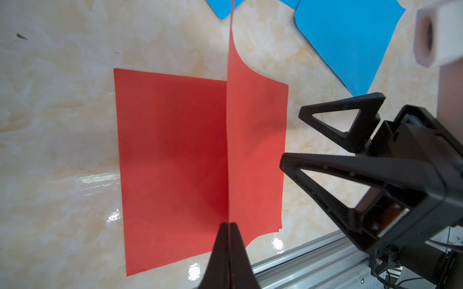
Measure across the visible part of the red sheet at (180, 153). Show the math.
Real size ~ 19.3 cm
Opposite edges: (120, 157), (284, 147)
Apparent size = sqrt((284 - 120)**2 + (157 - 147)**2) = 164 px
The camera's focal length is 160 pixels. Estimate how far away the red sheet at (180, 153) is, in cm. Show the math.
Depth = focal length * real size / apparent size = 160 * 19.3 / 164 = 18.8 cm
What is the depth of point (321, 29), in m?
0.231
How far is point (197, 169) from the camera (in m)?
0.182
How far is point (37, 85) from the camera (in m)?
0.129
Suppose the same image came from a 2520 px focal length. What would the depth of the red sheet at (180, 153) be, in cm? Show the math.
Depth = focal length * real size / apparent size = 2520 * 19.3 / 164 = 296.6 cm
